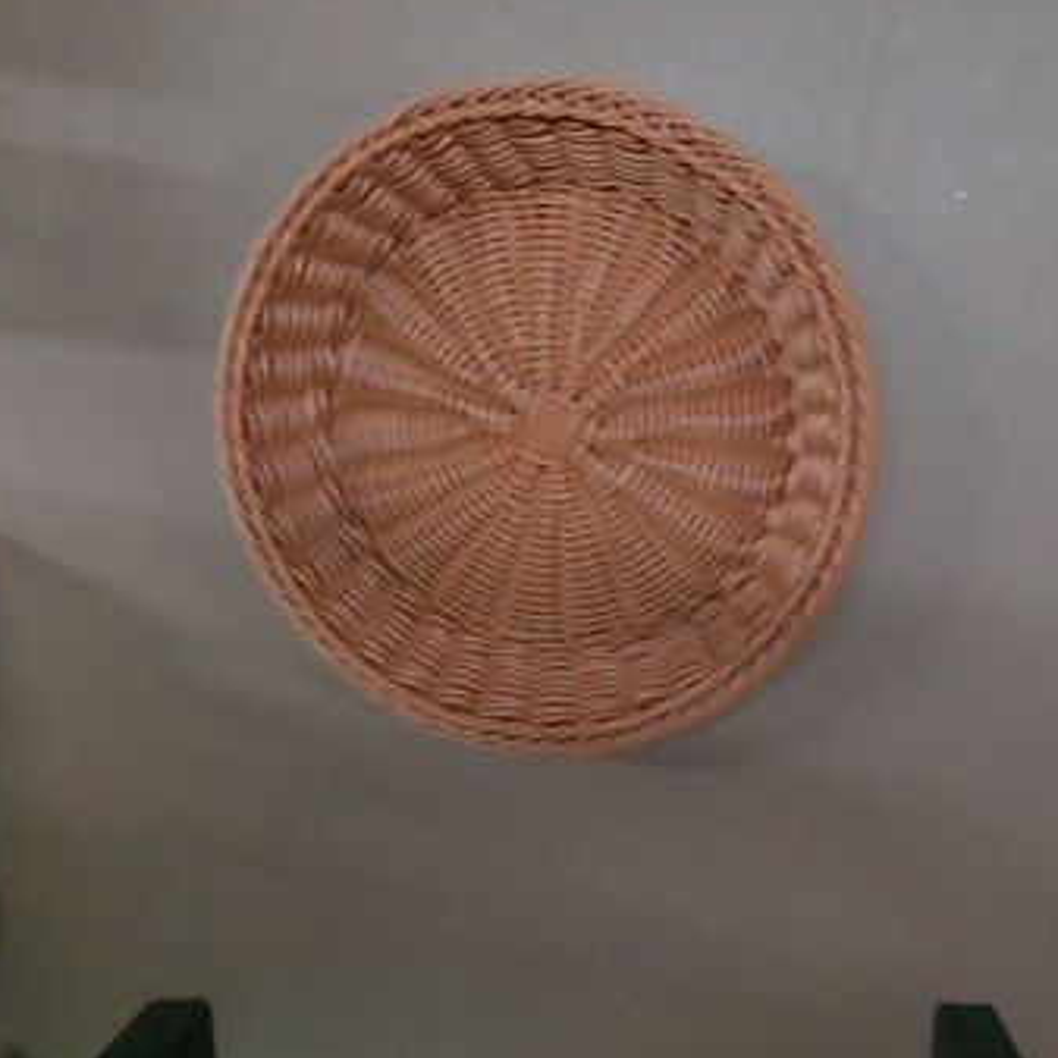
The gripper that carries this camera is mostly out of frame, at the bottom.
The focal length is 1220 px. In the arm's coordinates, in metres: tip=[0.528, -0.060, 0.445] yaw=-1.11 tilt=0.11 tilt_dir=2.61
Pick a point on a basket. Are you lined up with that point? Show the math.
Basket: at (550, 387)
Spot straight below the gripper: (726, 538)
Offset right in the image ≈ -0.082 m
Offset up in the image ≈ 0.071 m
Image right, in the arm's axes = (cos(yaw), sin(yaw)) = (cos(-1.11), sin(-1.11)) = (0.445, -0.896)
Image up, in the arm's axes = (-sin(yaw), cos(yaw)) = (0.896, 0.445)
Move = offset right × image right + offset up × image up = -0.082 × (0.445, -0.896) + 0.071 × (0.896, 0.445) = (0.027, 0.105) m
Goal = tip + move = (0.528, -0.060) + (0.027, 0.105) = (0.555, 0.045) m
Distance to move = √(0.027² + 0.105²) = 0.108 m
Lined up (within 0.02 m)? 0.108 ≥ 0.02, so no
